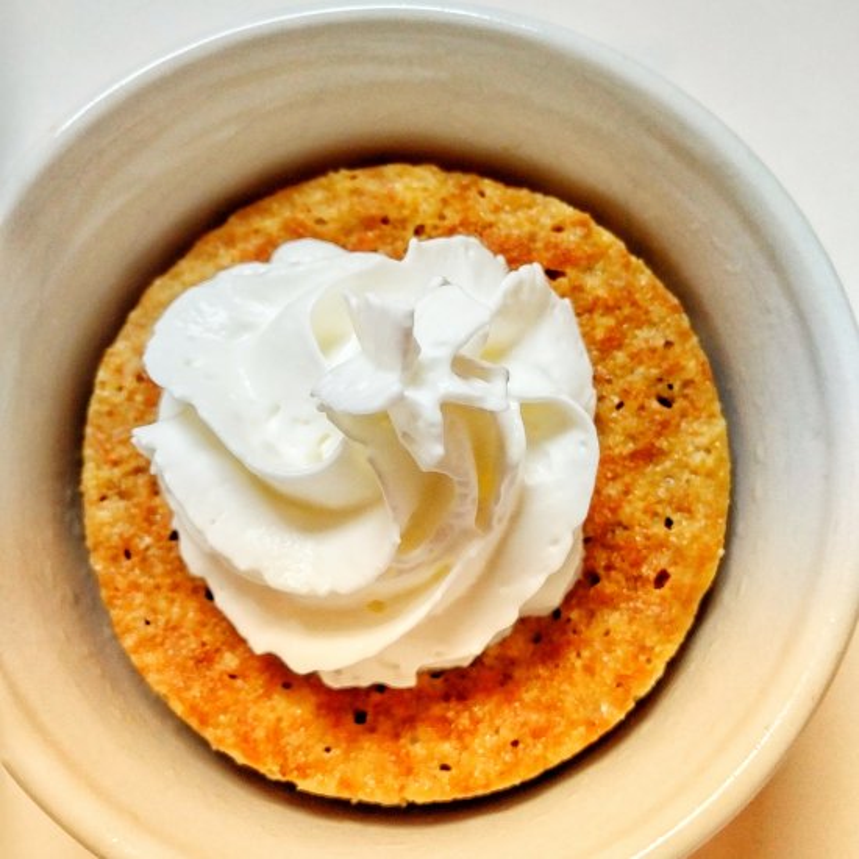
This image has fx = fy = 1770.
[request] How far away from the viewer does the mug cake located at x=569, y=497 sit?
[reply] 193 millimeters
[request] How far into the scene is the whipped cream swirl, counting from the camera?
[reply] 184 millimeters
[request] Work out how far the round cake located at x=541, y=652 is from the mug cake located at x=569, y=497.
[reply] 21 millimeters
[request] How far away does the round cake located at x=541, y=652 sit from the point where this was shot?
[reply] 203 millimeters
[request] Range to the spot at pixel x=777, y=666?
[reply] 189 millimeters
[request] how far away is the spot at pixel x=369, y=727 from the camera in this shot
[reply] 202 millimeters
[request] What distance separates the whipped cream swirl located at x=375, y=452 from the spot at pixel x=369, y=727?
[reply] 36 millimeters
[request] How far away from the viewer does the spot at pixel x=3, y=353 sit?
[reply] 205 millimeters
